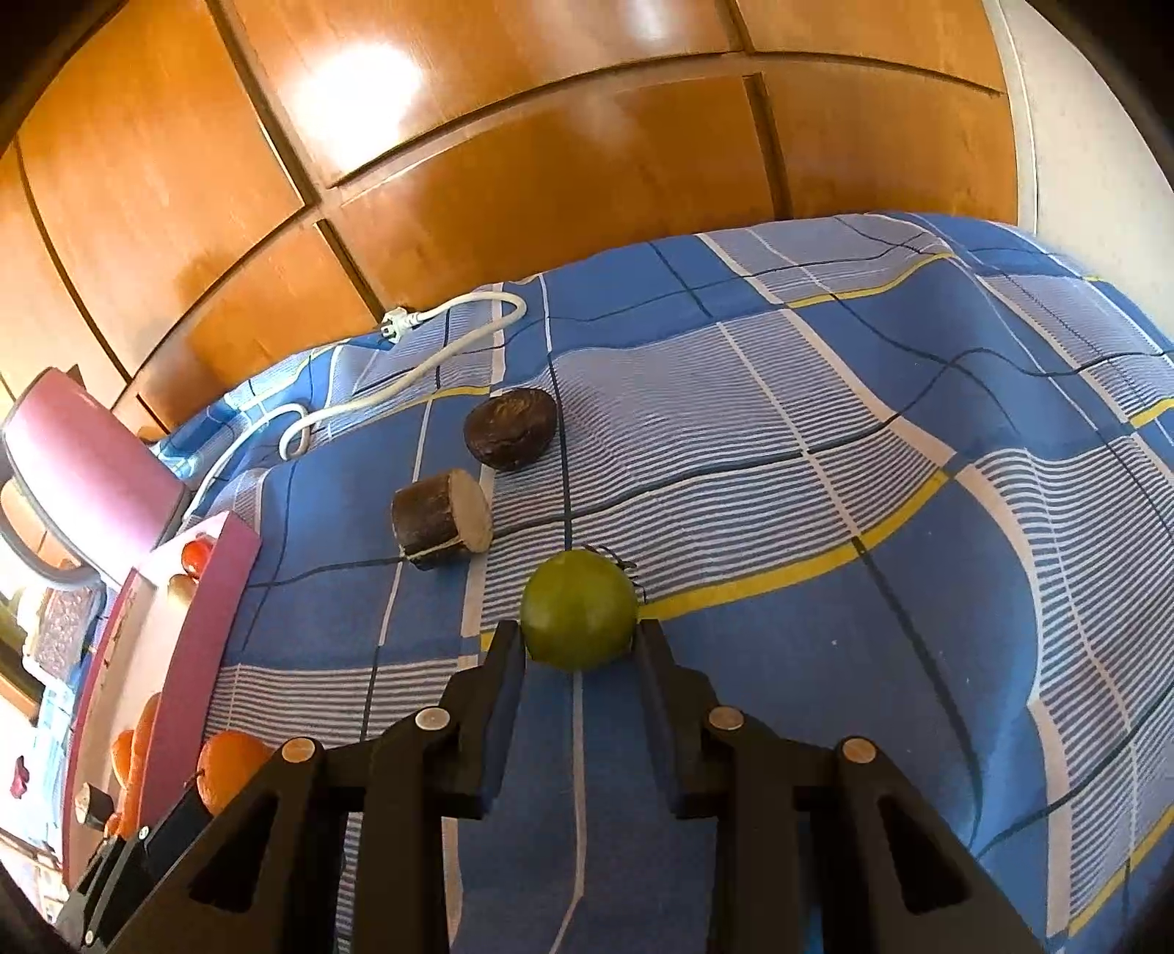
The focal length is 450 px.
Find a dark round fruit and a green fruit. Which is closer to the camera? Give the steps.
Dark round fruit: pixel (511, 428), depth ≈ 18.7 cm
Green fruit: pixel (577, 601), depth ≈ 11.0 cm
Comparison: 11.0 < 18.7
Closer to the camera: green fruit
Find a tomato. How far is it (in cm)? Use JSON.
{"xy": [197, 551], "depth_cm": 21.5}
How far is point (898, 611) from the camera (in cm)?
10.0
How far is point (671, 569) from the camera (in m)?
0.137
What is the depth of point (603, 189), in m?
0.303
